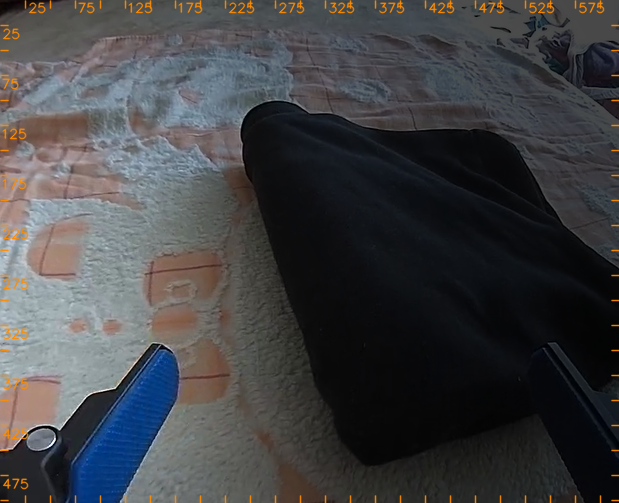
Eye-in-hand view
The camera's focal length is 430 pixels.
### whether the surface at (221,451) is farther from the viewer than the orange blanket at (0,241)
no

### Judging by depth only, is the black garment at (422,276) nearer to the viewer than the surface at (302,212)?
yes

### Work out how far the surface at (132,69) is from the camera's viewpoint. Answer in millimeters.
454 millimetres

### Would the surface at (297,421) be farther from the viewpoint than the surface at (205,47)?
no

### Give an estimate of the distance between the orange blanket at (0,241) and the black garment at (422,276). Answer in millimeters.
284 millimetres

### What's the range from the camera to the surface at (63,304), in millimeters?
231 millimetres

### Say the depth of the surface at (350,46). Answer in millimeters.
575 millimetres

